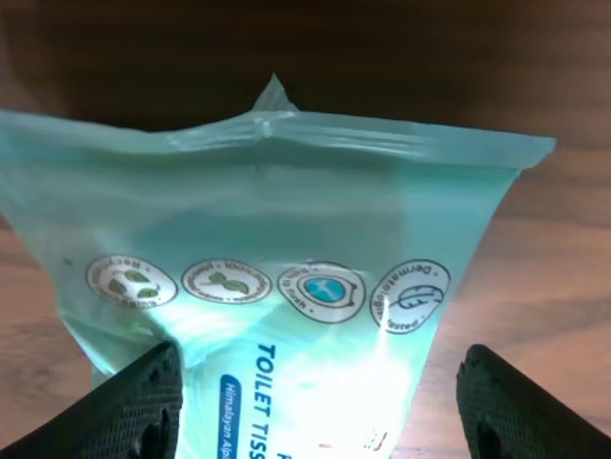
Q1. Fingertips to the teal wipes pack, what's the distance (cm)?
A1. 3.7

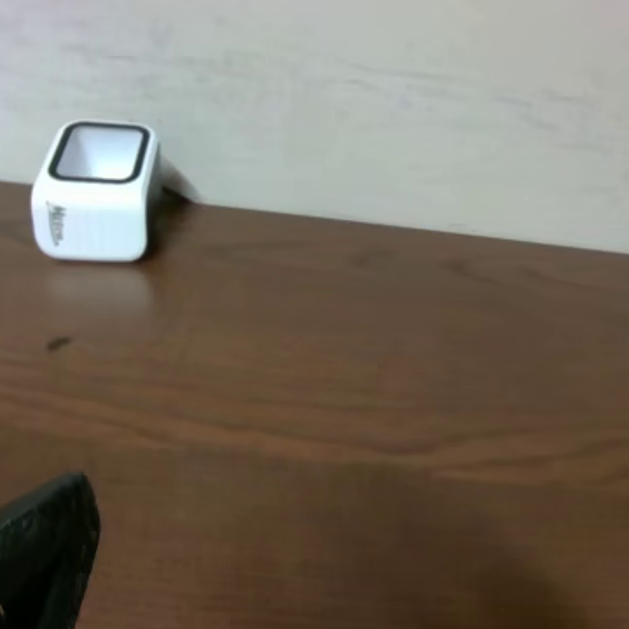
Q2. Fingertips to the small white box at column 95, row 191, what's the distance (cm)?
A2. 43.7

